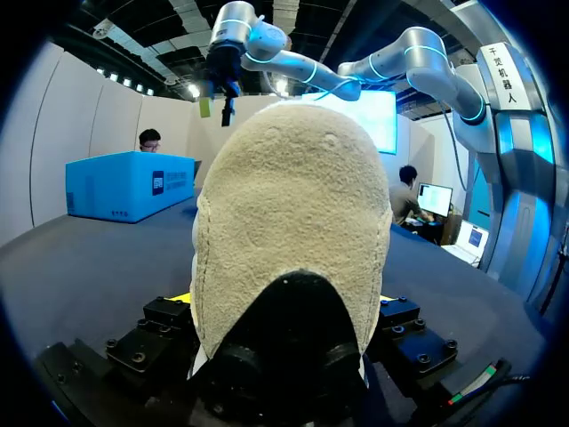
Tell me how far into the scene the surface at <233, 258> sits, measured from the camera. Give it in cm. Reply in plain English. In camera coordinates, the surface at <233, 258> has a depth of 6 centimeters.
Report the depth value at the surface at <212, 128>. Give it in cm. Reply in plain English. The surface at <212, 128> lies at roughly 221 centimeters from the camera.
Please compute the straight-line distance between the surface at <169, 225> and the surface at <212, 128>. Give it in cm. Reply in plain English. The estimated distance from the surface at <212, 128> to the surface at <169, 225> is 238 centimeters.
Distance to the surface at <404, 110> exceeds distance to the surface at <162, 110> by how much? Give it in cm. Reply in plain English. The additional distance from the camera to the surface at <404, 110>, beyond the surface at <162, 110>, is 133 centimeters.
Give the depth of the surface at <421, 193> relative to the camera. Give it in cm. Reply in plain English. The camera is separated from the surface at <421, 193> by 200 centimeters.
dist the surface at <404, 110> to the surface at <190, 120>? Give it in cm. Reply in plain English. The real-world distance between the surface at <404, 110> and the surface at <190, 120> is approximately 445 centimeters.
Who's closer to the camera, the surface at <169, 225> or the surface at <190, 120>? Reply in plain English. In this photo, of the surface at <169, 225> and the surface at <190, 120>, the one closer to the camera is the surface at <169, 225>.
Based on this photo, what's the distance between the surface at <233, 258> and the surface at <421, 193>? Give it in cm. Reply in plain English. The distance separating the surface at <233, 258> and the surface at <421, 193> is roughly 273 centimeters.
